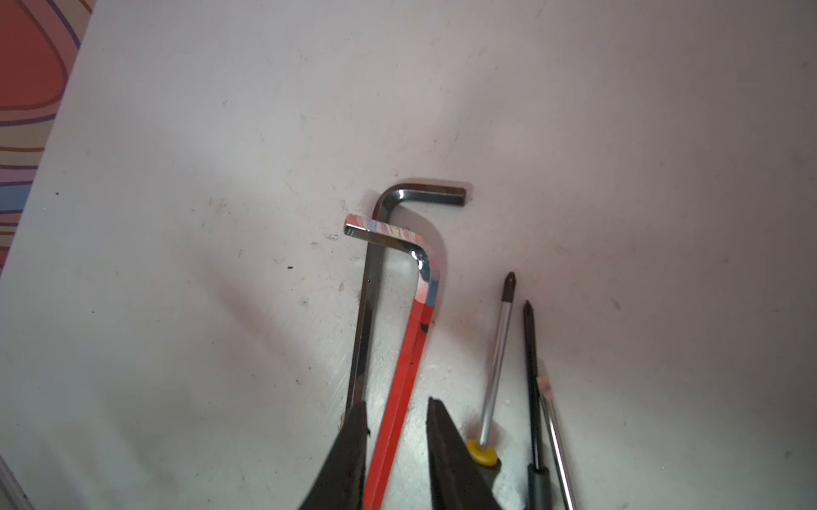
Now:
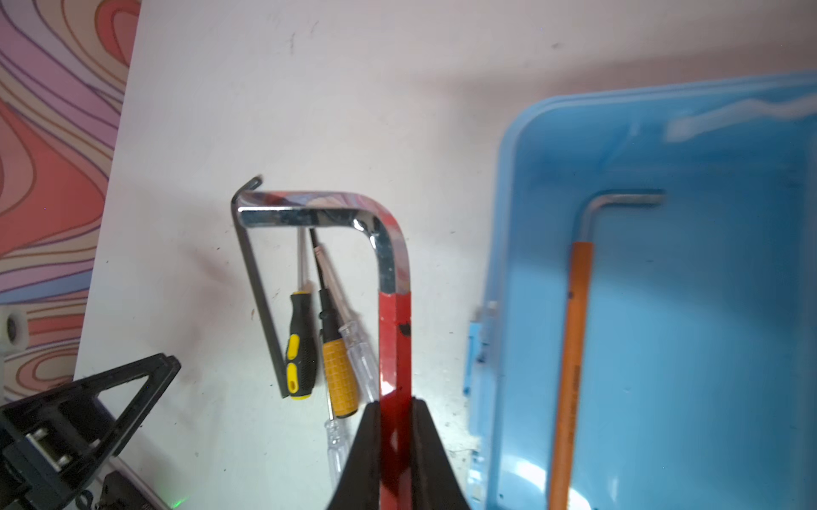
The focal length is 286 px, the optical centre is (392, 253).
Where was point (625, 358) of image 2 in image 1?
out of view
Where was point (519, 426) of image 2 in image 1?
out of view
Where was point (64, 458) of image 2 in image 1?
out of view
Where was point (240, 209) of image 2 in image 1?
moved
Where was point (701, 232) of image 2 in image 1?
out of view
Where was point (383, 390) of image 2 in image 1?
moved
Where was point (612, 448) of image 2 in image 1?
out of view
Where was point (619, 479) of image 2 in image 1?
out of view
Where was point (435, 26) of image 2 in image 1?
out of view
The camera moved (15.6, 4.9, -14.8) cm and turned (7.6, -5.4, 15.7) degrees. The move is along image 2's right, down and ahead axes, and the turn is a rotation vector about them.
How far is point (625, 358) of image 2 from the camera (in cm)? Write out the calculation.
Match in image 1: out of view, so can't triangulate
Depth ≈ 16.9 cm
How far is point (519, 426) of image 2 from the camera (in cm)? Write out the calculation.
Match in image 1: out of view, so can't triangulate
Depth ≈ 18.9 cm
